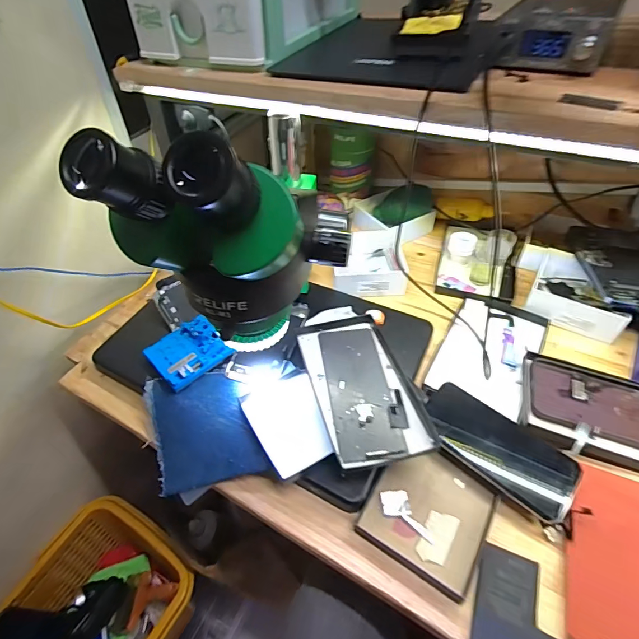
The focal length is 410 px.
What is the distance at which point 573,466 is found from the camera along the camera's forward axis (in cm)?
41.9

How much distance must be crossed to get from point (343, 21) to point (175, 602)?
2.834ft

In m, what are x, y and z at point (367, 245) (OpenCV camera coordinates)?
(0.074, -0.125, 0.665)

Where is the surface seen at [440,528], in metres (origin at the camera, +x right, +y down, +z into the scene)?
(0.106, 0.188, 0.401)

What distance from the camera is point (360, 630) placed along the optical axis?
426 mm

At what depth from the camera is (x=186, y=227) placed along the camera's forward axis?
251 millimetres

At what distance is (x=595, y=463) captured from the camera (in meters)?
0.424

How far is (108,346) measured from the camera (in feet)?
1.690

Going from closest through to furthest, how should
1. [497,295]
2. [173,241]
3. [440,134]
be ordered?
1. [173,241]
2. [440,134]
3. [497,295]

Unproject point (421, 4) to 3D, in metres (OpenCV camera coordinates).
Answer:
(0.105, -0.332, 0.417)

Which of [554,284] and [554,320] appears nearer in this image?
[554,320]

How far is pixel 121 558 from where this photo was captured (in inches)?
30.60

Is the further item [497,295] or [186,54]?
[497,295]

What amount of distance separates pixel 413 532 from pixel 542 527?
11.4 cm

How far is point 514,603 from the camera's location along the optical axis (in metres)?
0.359

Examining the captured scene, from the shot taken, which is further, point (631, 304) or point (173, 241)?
point (631, 304)

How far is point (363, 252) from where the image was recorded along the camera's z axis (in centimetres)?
65.6

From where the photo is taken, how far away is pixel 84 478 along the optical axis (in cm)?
68.1

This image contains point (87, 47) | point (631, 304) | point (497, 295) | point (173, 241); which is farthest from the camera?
point (497, 295)

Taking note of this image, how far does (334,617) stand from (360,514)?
11.7 cm

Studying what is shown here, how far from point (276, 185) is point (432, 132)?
0.625 ft

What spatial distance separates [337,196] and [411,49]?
31.2cm

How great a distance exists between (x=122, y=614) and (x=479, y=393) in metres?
0.718
